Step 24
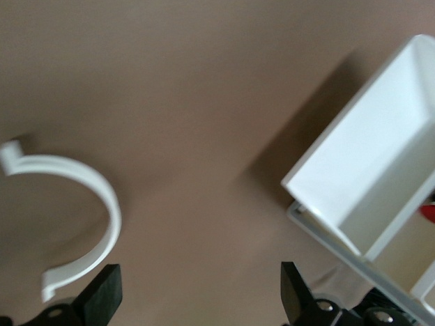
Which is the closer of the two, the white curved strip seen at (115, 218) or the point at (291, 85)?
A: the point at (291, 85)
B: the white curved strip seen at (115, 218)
B

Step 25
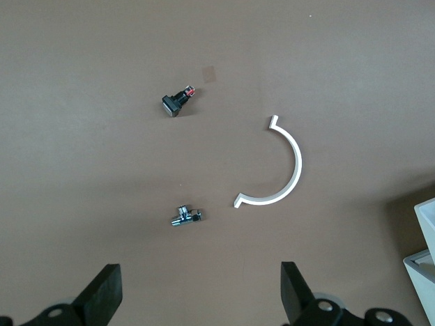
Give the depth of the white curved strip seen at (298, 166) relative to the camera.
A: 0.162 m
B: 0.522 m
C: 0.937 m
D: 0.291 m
B

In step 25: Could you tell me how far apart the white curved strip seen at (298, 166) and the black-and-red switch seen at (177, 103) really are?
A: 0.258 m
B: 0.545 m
A

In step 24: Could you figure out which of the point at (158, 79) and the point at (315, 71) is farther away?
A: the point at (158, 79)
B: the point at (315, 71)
B

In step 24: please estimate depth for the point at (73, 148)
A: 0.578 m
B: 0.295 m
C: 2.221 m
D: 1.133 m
B

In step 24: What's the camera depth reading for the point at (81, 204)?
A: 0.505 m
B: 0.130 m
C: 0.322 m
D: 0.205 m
C

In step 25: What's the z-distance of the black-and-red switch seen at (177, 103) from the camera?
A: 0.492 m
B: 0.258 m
A

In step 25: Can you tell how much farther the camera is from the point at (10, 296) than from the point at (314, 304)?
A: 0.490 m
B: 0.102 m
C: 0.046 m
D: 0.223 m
A

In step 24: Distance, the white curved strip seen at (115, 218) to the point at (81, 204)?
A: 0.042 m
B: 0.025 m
A

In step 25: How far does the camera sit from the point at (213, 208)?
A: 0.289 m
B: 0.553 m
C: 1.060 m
B

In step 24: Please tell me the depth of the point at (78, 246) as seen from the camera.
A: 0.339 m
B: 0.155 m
A

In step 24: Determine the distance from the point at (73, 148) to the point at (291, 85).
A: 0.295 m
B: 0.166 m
A

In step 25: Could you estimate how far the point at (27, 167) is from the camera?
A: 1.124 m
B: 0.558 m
B

